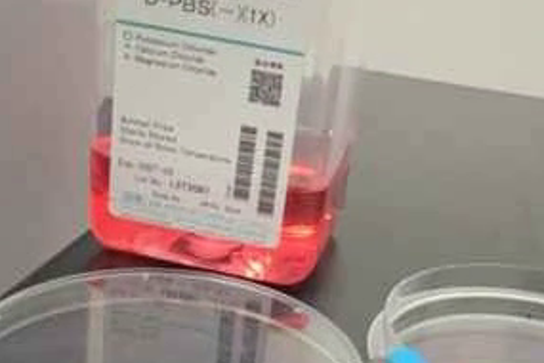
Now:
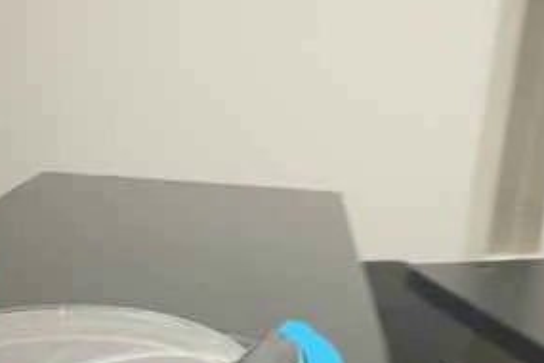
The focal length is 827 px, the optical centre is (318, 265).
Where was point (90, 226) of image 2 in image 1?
[386, 123]
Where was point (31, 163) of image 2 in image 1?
hidden
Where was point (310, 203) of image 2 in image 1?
out of view
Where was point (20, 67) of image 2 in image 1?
out of view
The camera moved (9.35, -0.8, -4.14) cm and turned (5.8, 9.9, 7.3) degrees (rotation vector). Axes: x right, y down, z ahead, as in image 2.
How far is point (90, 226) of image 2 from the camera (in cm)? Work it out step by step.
Same point in image 1: (386, 123)
Lens distortion: small
Without the rotation = (386, 123) rotated by (-5.8, -9.9, -7.3) degrees = (230, 209)
Parallax in x = 230 - 90 = 140 px
Pixels from centre = 230 - 318 = -88 px
Depth = (focal length × move right - pixels from centre × move ahead) / parallax = (827 × 9.35 - (-88) × (-4.14)) / 140 = (7732.45 - 364.32) / 140 = 7368.13 / 140 = 52.6 cm
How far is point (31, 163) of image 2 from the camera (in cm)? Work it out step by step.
Same point in image 1: hidden, so can't triangulate
Depth ≈ 114.7 cm
